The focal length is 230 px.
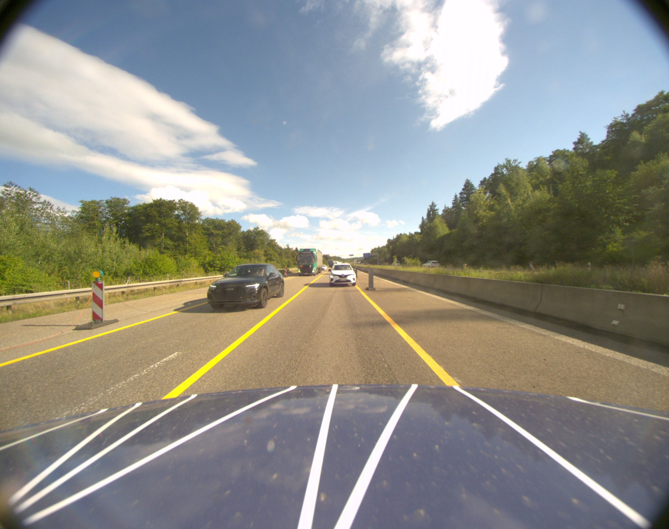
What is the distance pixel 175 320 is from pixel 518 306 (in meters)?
10.6

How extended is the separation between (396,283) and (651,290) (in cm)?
1381

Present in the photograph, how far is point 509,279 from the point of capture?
815cm

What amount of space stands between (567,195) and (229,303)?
38517 mm

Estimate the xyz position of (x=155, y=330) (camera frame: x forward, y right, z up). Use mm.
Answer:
(6382, -4900, -1711)

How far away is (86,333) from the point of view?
234 inches

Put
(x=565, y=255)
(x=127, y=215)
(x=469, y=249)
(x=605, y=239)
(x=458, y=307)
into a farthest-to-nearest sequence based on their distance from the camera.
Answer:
(x=127, y=215), (x=469, y=249), (x=565, y=255), (x=605, y=239), (x=458, y=307)

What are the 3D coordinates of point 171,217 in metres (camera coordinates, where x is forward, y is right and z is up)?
(70.15, -49.04, 14.75)

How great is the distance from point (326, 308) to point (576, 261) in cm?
3436

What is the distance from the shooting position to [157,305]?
1032cm

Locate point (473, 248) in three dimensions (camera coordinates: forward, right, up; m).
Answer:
(47.65, 27.95, 3.76)

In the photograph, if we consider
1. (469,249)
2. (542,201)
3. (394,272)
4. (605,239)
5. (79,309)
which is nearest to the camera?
(79,309)

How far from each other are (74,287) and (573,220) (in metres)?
49.3

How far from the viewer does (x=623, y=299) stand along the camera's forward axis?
496 centimetres

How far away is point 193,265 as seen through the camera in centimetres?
3151

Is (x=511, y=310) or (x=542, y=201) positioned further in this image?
(x=542, y=201)

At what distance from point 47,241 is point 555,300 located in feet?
116

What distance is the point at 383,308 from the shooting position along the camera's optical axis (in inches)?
335

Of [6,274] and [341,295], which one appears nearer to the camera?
[341,295]

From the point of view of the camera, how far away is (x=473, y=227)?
149 feet

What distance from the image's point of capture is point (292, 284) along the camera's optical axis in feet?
63.1

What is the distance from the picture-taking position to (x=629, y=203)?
1026 inches

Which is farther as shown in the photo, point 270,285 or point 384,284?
point 384,284
